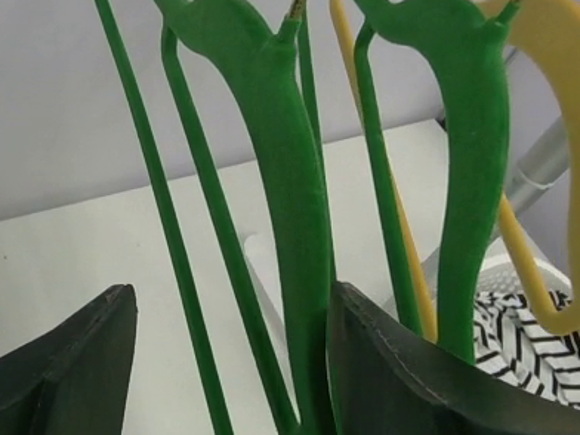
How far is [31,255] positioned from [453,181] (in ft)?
1.735

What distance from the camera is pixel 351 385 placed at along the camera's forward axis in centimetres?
12.1

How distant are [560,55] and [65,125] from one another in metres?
0.465

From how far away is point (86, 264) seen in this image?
602mm

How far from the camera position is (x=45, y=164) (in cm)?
57.7

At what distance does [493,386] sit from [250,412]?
1.699 feet

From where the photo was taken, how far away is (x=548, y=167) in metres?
0.304

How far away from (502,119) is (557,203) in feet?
2.451

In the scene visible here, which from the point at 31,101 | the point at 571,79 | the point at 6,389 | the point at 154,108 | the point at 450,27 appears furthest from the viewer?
the point at 154,108

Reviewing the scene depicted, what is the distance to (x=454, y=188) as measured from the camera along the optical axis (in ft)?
0.550

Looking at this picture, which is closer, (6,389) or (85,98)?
(6,389)

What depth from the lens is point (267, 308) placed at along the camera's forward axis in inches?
25.11

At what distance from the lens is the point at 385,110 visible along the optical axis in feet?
2.802

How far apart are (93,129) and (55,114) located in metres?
0.050

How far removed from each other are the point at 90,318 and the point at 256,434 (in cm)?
48.8

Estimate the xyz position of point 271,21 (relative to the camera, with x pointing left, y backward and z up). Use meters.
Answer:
(0.019, -0.577, 0.195)

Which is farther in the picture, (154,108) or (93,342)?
(154,108)

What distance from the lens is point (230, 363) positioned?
0.594m

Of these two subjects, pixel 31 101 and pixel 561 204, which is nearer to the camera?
pixel 31 101

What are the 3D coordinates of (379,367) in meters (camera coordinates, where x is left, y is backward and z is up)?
(-0.015, -0.099, -0.025)

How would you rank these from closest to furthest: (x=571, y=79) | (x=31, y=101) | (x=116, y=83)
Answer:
1. (x=571, y=79)
2. (x=31, y=101)
3. (x=116, y=83)

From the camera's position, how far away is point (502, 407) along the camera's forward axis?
0.249 ft

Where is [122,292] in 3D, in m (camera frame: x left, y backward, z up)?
(0.040, -0.133, -0.018)
